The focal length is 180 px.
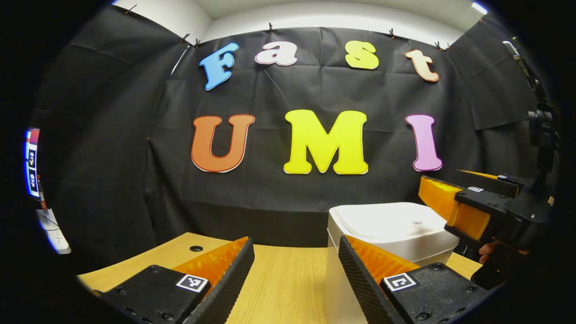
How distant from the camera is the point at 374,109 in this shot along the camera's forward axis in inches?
26.81

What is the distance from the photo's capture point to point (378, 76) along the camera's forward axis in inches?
26.95

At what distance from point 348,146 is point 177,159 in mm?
726

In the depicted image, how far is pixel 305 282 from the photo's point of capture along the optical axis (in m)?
0.385

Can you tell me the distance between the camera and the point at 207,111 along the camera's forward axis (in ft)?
2.461

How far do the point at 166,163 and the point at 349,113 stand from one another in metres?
0.819

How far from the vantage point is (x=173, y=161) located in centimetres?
67.6

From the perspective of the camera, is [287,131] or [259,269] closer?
[259,269]

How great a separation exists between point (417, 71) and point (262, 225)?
1.121 m

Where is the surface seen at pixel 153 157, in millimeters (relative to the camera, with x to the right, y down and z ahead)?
(-619, -25, 659)

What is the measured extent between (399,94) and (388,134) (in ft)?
0.822

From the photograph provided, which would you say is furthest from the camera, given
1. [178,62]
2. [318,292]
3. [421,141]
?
[178,62]

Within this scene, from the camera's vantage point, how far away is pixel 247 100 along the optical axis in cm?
73.9

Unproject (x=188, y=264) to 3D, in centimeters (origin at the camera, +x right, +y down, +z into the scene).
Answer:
(-6.7, 7.5, 8.5)

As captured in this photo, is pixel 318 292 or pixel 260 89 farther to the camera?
pixel 260 89

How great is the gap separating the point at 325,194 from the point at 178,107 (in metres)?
0.816

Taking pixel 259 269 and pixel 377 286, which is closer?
pixel 377 286

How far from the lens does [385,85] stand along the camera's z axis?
2.233 ft

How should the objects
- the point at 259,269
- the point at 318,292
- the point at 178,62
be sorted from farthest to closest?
the point at 178,62 > the point at 259,269 > the point at 318,292

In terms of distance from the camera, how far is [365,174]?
662 millimetres

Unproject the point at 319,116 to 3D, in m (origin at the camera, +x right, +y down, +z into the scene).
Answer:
(0.125, -0.210, 0.703)

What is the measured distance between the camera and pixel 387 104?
677mm

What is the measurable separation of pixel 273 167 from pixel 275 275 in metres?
0.433
